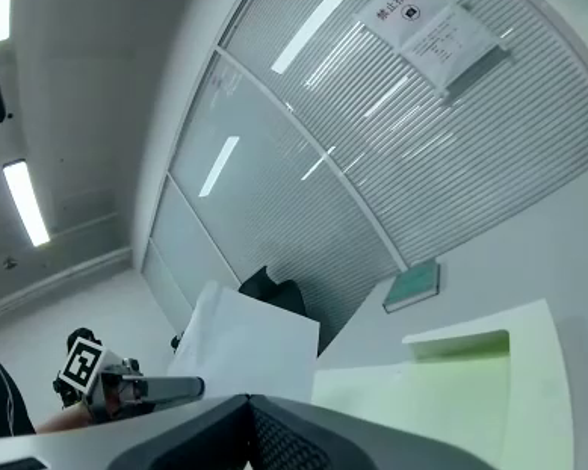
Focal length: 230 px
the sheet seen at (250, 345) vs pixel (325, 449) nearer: pixel (325, 449)
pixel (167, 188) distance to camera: 199.7 cm
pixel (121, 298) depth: 290.5 cm
